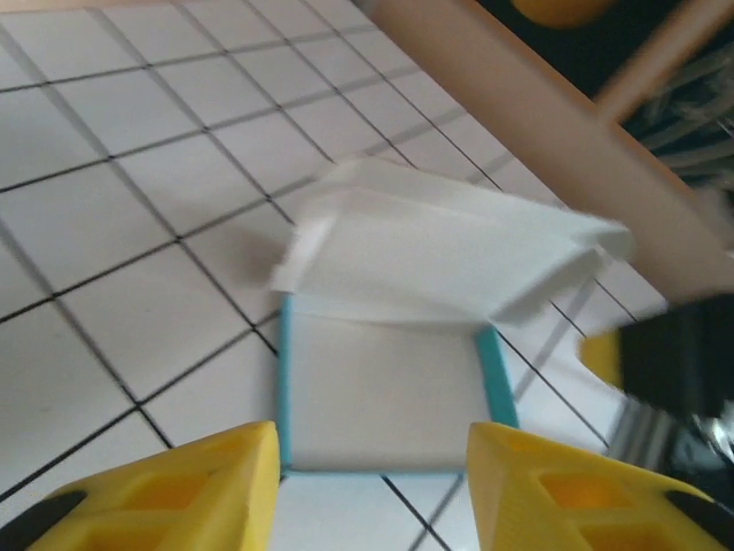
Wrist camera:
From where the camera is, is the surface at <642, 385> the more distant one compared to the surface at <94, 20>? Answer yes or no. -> no
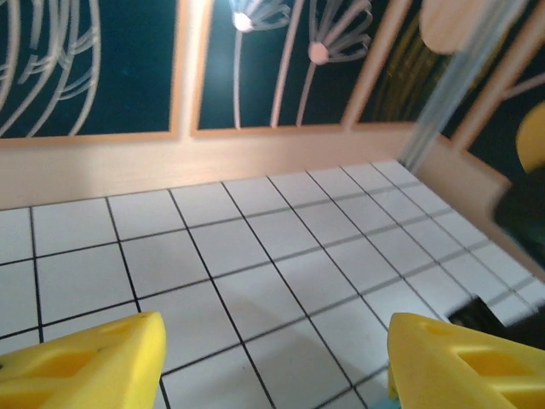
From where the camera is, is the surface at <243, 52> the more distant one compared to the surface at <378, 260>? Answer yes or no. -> no
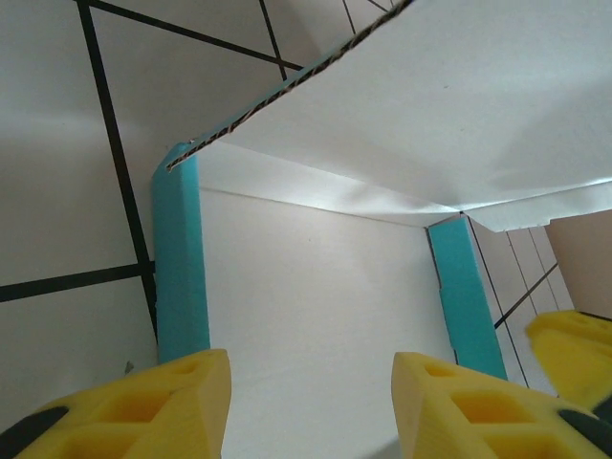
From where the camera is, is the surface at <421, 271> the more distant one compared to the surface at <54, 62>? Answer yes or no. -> yes
